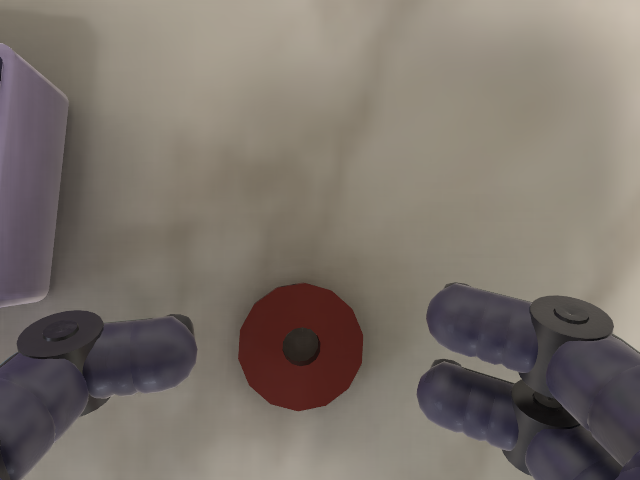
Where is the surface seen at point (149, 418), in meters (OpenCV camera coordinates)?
(-0.035, 0.037, 0.104)

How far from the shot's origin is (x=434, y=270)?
112 mm

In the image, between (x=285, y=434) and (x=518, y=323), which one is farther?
(x=285, y=434)

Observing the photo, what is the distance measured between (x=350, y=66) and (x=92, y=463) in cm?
10.0

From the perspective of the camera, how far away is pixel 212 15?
0.11 metres

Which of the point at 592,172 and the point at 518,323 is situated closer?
the point at 518,323

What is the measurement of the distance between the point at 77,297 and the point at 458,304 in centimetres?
7.7

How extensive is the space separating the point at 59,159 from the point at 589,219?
0.12 m

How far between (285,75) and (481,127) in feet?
0.15

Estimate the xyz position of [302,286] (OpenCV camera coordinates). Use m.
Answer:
(-0.004, 0.010, 0.104)

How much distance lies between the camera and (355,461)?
108 mm

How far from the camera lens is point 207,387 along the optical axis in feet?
0.35

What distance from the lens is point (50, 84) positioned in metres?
0.10

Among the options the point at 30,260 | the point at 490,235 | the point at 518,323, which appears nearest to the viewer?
the point at 518,323

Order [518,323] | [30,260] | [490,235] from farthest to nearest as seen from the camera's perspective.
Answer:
[490,235] > [30,260] > [518,323]

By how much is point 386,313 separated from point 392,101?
0.155 ft

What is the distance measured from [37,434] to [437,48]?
0.347ft

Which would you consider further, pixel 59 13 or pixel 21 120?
pixel 59 13

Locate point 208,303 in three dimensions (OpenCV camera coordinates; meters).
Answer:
(-0.024, 0.013, 0.107)

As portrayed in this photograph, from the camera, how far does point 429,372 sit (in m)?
0.08

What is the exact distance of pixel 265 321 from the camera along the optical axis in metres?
0.10

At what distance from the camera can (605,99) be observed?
11.8 cm

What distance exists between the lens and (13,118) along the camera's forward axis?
83mm
